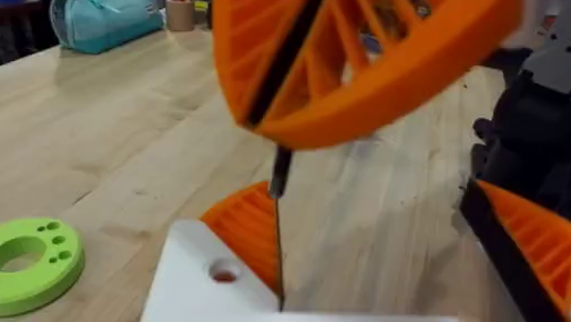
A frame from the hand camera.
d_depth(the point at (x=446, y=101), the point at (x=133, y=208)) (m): 0.303
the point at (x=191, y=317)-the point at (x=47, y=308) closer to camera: point at (x=191, y=317)
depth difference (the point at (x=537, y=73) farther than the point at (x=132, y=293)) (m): 0.071
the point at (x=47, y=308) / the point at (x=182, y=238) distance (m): 0.251
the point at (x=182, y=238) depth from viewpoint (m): 0.111
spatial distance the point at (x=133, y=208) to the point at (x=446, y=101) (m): 0.539
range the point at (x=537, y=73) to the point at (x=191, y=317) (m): 0.407
